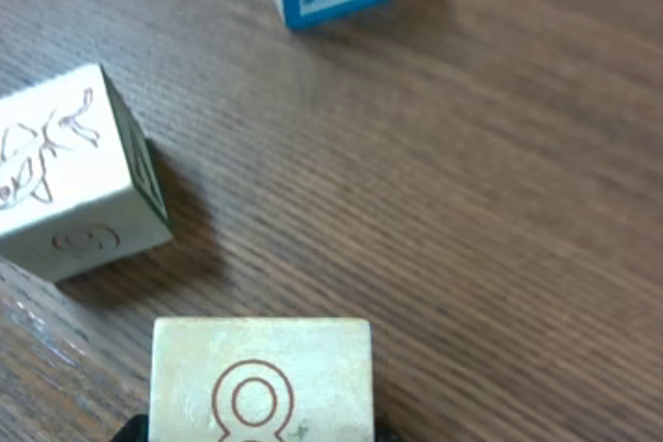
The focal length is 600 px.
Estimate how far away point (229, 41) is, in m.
0.152
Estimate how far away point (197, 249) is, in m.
0.134
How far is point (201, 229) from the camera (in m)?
0.135
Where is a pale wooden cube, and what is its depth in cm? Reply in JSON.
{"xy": [262, 381], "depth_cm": 8.2}
